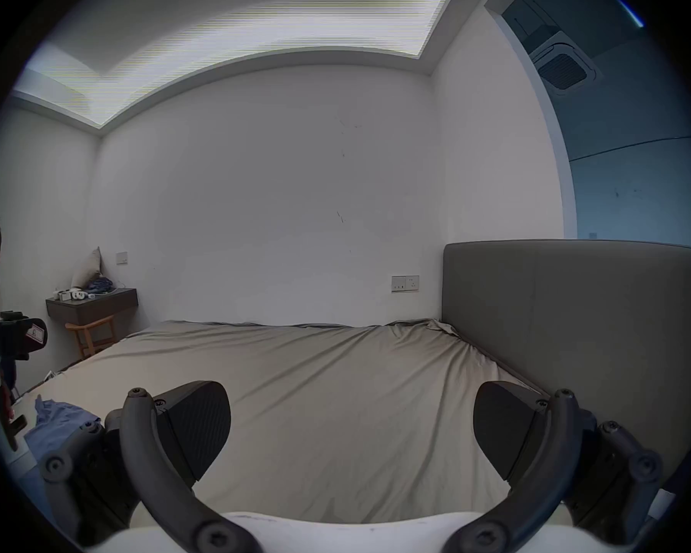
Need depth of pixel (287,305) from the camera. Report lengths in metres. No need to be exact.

1.28

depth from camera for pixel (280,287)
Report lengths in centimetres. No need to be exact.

127

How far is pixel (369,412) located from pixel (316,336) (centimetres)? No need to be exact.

63

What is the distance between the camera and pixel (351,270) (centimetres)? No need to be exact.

128

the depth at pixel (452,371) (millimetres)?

716

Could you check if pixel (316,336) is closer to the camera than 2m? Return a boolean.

True

